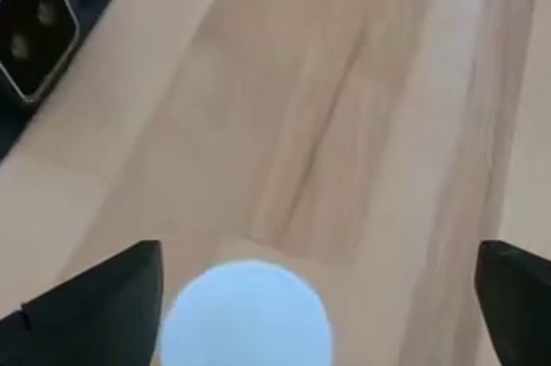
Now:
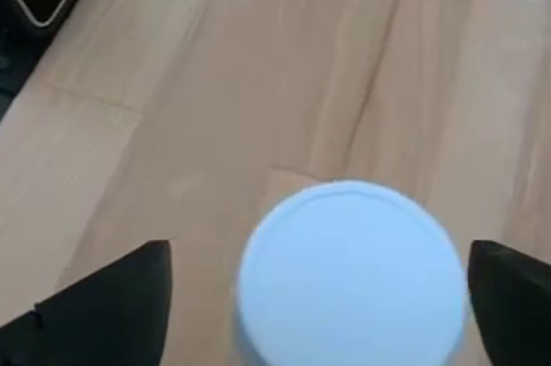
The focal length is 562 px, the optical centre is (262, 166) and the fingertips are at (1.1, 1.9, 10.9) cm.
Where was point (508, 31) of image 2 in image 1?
[433, 117]
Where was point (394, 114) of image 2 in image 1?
[330, 187]
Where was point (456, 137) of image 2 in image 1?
[381, 209]
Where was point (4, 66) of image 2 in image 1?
out of view
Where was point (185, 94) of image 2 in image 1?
[150, 163]
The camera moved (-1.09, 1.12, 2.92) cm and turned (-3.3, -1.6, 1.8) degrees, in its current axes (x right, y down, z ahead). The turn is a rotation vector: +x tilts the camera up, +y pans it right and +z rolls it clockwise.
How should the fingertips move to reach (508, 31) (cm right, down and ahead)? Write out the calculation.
Same point in image 1: (433, 117)
Lens distortion: small
Corrected for the turn = (433, 117) rotated by (3.3, 1.6, -1.8) degrees = (449, 78)
Disparity in x = 449 - 508 = -59 px
Pixels from centre = 449 - 262 = 187 px
Depth = (focal length * move right - pixels from centre * move ahead) / disparity = (562 * (-1.09) - 187 * 2.92) / (-59) = (-612.58 - 546.04) / (-59) = -1158.62 / (-59) = 19.6 cm
Right of the camera = (x - centre x) * depth / focal length = (508 - 262) * 19.6 / 562 = 8.6 cm
Down from the camera = (y - centre y) * depth / focal length = (31 - 166) * 19.6 / 562 = -4.7 cm
From the fingertips = (right, down, depth) - fingertips = (8.6, -4.7, 19.6) - (1.1, 1.9, 10.9) = (7.5, -6.6, 8.7) cm
Between the fingers? no
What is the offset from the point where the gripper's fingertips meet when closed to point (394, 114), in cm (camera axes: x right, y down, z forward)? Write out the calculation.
Same point in image 1: (330, 187)
Lens distortion: small
Corrected for the turn = (330, 187) rotated by (3.3, 1.6, -1.8) degrees = (346, 152)
Disparity in x = 346 - 394 = -48 px
Pixels from centre = 346 - 262 = 84 px
Depth = (focal length * move right - pixels from centre * move ahead) / disparity = (562 * (-1.09) - 84 * 2.92) / (-48) = (-612.58 - 245.28) / (-48) = -857.86 / (-48) = 17.9 cm
Right of the camera = (x - centre x) * depth / focal length = (394 - 262) * 17.9 / 562 = 4.2 cm
Down from the camera = (y - centre y) * depth / focal length = (114 - 166) * 17.9 / 562 = -1.7 cm
From the fingertips = (right, down, depth) - fingertips = (4.2, -1.7, 17.9) - (1.1, 1.9, 10.9) = (3.1, -3.6, 7.0) cm
Between the fingers? no
